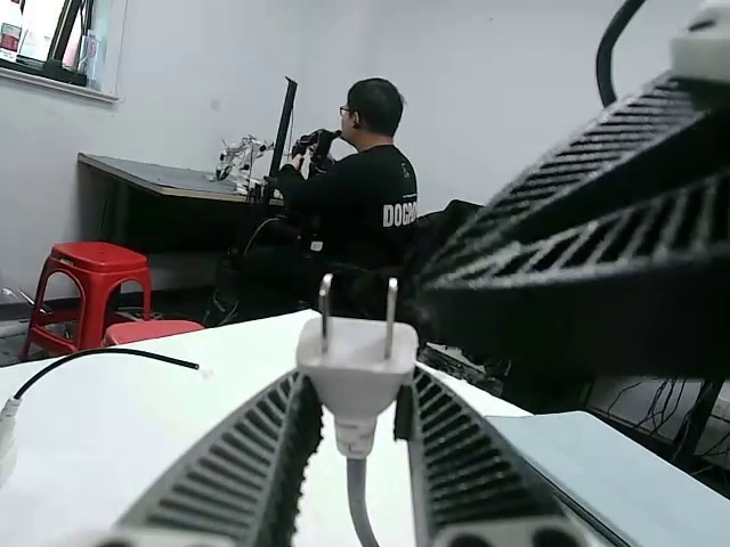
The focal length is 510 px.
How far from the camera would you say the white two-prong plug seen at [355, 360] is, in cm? 11.2 centimeters.
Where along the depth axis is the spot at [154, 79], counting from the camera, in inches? 79.6 inches.
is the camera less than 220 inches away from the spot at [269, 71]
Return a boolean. True
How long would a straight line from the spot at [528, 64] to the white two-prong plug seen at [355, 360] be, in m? 2.483 meters.
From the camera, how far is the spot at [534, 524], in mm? 75 millimeters.
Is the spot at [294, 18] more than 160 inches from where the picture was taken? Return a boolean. False
